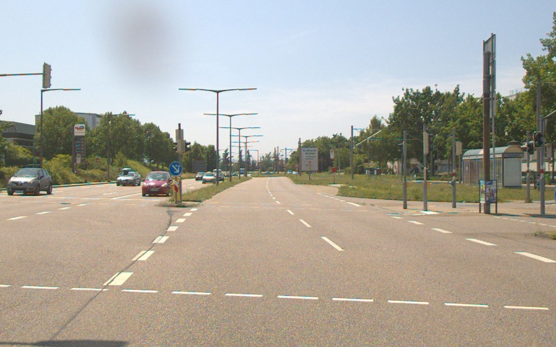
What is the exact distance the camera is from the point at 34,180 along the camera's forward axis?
129 ft

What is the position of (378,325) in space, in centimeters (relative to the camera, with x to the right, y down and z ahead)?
(103, 148, 687)

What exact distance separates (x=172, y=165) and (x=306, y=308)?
2306 cm

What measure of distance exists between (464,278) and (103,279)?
17.4ft

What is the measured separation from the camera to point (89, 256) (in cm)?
1212

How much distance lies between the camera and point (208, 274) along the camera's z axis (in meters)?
10.1

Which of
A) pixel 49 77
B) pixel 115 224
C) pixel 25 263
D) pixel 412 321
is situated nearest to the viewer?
pixel 412 321

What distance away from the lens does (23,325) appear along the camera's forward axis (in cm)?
670

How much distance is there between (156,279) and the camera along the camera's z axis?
31.5ft

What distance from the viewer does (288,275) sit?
10086 millimetres

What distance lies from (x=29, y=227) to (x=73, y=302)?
37.2 feet

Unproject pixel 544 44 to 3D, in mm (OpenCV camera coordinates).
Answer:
(24676, -11348, 62507)

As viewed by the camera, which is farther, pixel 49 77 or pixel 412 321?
pixel 49 77

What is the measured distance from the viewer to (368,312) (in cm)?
743

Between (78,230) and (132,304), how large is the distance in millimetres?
10271

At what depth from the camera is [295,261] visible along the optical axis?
38.0ft

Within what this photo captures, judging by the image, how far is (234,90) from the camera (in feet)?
208

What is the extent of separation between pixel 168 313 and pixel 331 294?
7.43ft

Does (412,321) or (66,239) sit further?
(66,239)

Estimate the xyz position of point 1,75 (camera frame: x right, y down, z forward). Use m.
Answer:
(-13.81, -4.68, 33.14)

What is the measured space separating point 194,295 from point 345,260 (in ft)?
13.9

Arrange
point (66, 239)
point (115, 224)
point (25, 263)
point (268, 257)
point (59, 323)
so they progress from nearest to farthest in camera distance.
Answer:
point (59, 323)
point (25, 263)
point (268, 257)
point (66, 239)
point (115, 224)

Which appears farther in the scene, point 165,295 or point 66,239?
point 66,239
